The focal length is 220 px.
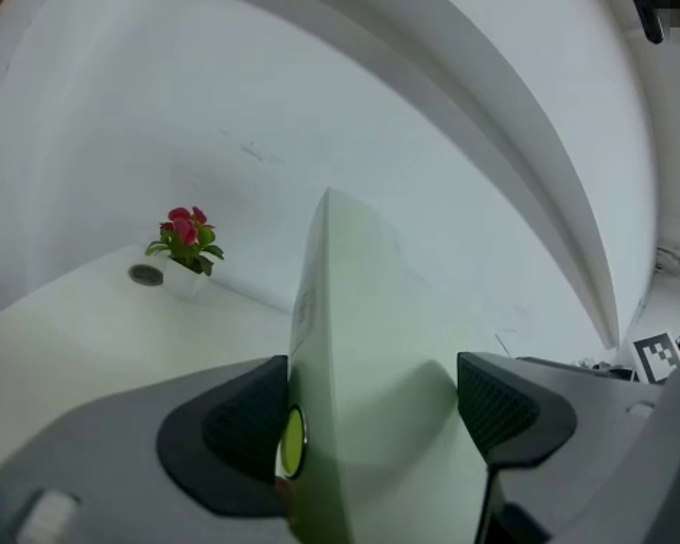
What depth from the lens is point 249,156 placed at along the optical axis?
16.08 inches

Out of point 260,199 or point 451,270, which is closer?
point 260,199

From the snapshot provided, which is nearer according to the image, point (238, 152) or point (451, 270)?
point (238, 152)

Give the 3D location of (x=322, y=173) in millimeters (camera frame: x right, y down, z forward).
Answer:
(-42, -211, 446)

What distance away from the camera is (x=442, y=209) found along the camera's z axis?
1.717 feet

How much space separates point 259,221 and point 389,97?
41.4 centimetres

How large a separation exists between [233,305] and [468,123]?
749mm

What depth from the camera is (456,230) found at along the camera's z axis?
0.551m

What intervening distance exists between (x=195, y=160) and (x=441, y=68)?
2.089 feet

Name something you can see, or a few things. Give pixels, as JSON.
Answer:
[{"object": "panel", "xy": [365, 378]}]

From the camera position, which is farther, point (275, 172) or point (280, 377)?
point (275, 172)

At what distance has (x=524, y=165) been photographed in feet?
1.709

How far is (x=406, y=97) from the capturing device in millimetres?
413

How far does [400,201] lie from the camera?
496mm

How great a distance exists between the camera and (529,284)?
0.700m

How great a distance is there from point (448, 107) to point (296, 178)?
43.9cm

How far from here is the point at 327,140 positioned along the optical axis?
1.390ft

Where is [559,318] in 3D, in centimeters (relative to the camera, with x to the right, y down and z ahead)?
(123.8, 30.4, 87.0)
